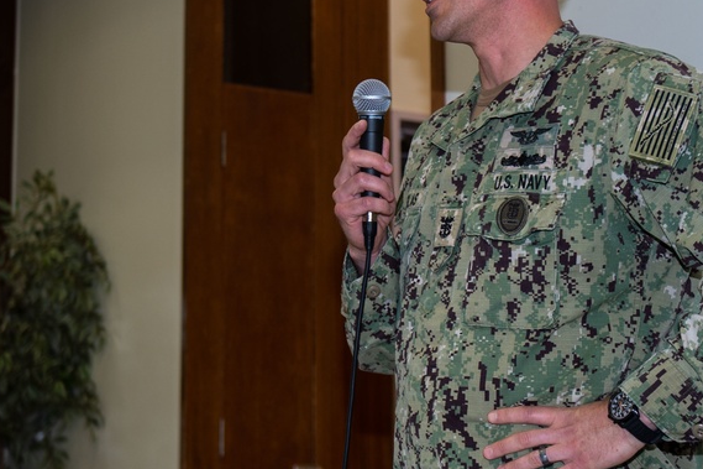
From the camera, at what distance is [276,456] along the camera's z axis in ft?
16.1

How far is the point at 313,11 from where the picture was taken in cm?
521

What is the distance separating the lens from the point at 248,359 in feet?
16.0

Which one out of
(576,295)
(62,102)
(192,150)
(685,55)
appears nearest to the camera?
(576,295)

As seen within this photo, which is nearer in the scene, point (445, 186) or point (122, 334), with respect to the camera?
point (445, 186)

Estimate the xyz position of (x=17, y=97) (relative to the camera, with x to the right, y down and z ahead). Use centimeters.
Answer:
(-153, -63, 609)

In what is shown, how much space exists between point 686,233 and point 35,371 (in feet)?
12.3

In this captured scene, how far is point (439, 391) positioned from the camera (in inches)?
68.0

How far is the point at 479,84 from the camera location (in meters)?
1.98

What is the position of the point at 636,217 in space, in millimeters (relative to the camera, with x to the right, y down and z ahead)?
(350, -22, 1687)

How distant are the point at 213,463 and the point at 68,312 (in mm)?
865

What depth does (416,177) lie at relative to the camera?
1.97 m

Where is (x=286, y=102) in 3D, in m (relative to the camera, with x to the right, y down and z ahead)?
(-0.25, -0.50, 5.11)

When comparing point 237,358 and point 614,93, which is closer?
point 614,93

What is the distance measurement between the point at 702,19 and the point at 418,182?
2.27ft

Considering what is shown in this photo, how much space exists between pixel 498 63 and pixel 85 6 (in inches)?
157

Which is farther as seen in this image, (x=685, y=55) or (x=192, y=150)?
(x=192, y=150)

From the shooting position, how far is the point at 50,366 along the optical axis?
5.03 m

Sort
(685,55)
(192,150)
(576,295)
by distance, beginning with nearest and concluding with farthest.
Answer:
(576,295) → (685,55) → (192,150)

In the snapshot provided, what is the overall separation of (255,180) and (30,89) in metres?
1.56

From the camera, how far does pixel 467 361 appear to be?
1710 mm

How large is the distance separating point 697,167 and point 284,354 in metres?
3.46

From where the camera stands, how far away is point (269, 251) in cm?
498
